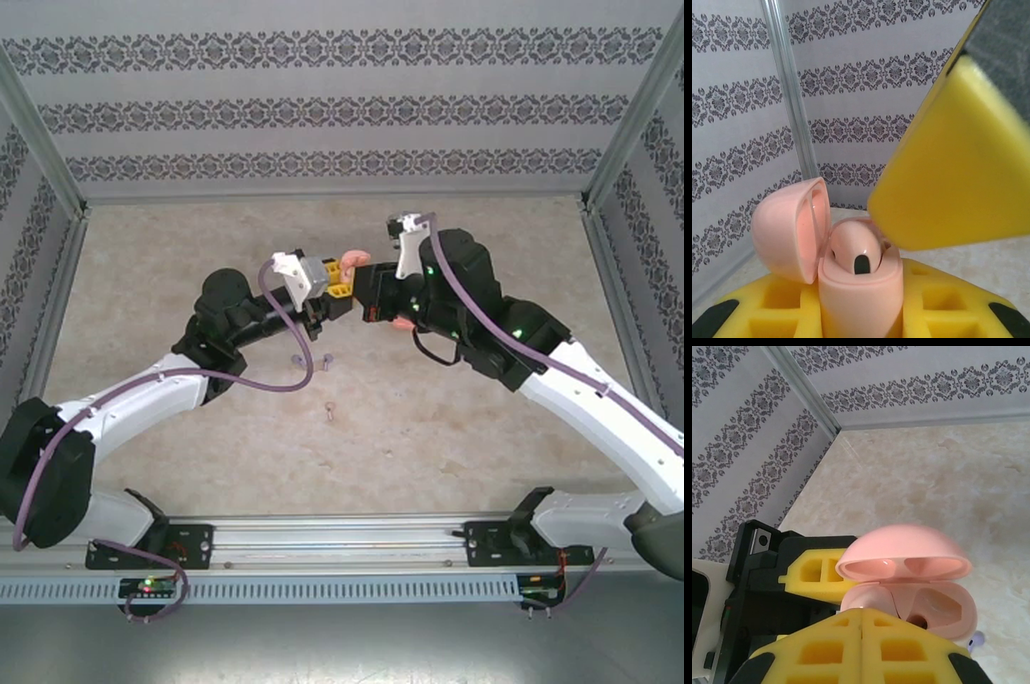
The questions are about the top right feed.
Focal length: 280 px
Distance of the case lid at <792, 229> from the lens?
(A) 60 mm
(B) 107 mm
A
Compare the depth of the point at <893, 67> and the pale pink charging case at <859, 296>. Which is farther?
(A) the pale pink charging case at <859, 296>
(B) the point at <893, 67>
B
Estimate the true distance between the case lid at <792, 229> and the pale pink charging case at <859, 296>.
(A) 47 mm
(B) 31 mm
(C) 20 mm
C
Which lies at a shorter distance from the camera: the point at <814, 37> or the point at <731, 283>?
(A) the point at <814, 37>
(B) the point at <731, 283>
B
